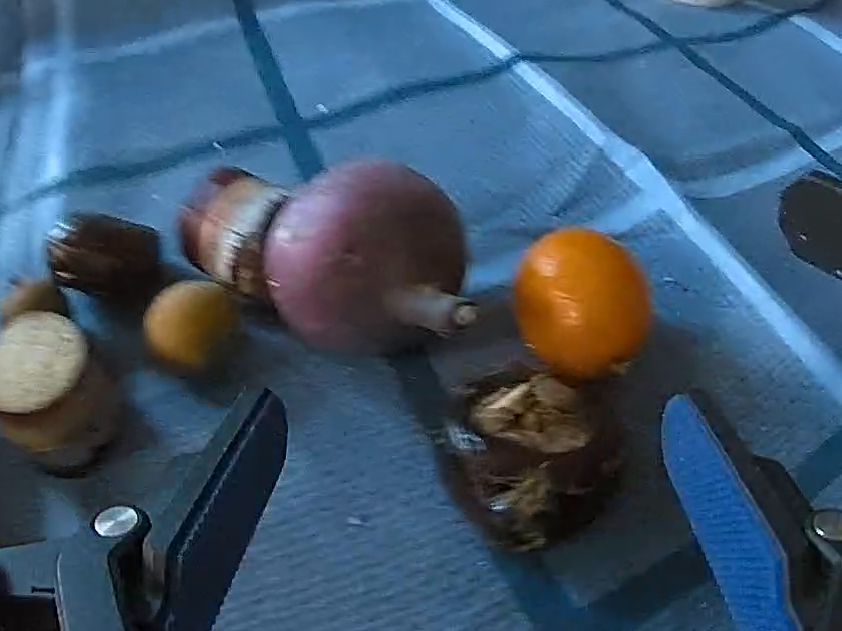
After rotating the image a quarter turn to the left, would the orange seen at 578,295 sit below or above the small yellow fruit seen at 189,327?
above
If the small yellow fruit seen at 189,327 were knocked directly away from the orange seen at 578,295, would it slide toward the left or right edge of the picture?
left
